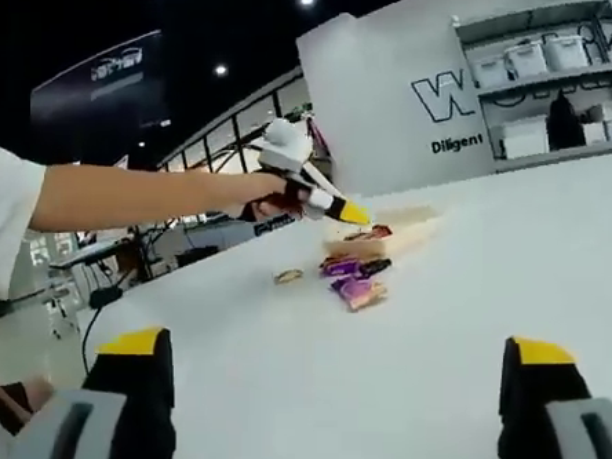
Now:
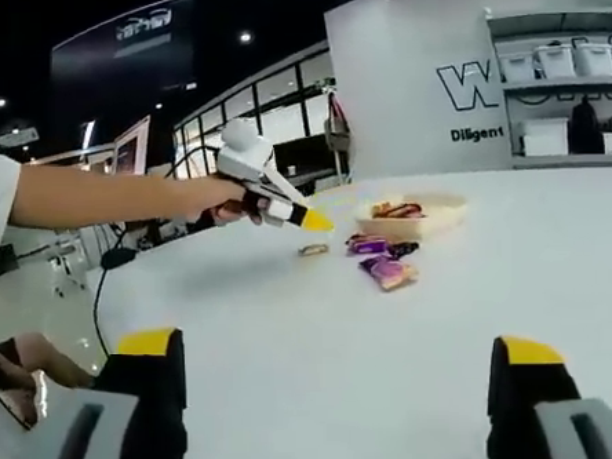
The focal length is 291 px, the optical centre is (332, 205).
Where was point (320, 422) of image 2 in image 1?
[284, 441]
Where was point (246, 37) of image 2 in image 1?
[221, 70]
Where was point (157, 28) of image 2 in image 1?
[129, 67]
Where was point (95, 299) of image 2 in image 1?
[85, 334]
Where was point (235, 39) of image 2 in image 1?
[210, 72]
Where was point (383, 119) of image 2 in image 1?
[363, 139]
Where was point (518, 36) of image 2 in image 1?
[488, 40]
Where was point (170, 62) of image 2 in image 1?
[145, 100]
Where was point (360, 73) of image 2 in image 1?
[336, 96]
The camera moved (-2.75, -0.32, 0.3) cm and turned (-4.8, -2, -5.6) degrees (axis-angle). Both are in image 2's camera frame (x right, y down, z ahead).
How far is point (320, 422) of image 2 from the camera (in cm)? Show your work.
Match in image 1: (284, 441)
Lens distortion: too large to triangulate
Estimated depth ≈ 12.9 cm
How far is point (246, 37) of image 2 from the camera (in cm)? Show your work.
Match in image 1: (221, 70)
Lens distortion: too large to triangulate
Estimated depth ≈ 325.8 cm
